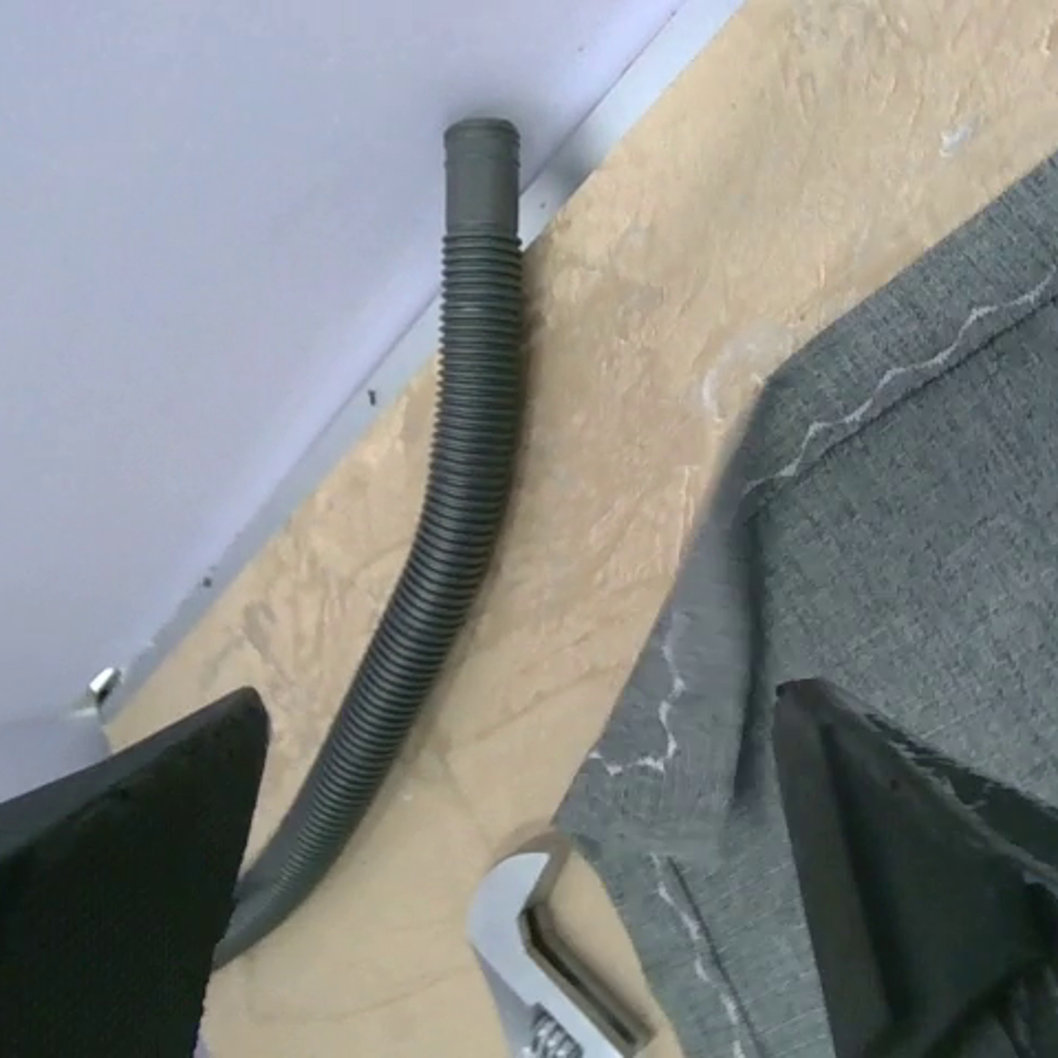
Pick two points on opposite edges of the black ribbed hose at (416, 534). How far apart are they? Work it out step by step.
Physical size: about 25.3 cm
Edges: (318, 883), (515, 185)
Size in pixels = sqrt((515 - 318)^2 + (883 - 185)^2) = 725 px
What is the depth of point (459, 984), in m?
0.32
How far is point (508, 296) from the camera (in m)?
0.28
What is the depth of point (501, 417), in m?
0.29
